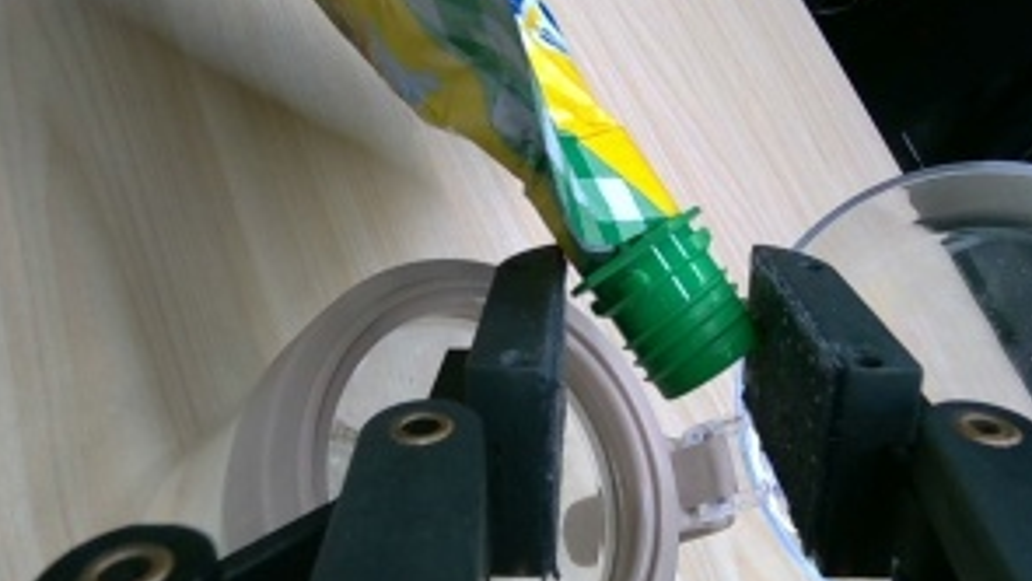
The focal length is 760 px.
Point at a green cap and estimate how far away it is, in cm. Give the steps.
Location: (659, 288)
Opposite edges: (626, 338), (722, 274)
Size in pixels = √((722 − 626)² + (338 − 274)²) = 115 px
True size ≈ 1.7 cm
Distance = focal length × true size / size in pixels = 760 × 1.7 / 115 = 11.2 cm
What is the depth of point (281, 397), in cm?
11.3
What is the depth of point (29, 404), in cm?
17.0
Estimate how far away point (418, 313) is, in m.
0.136
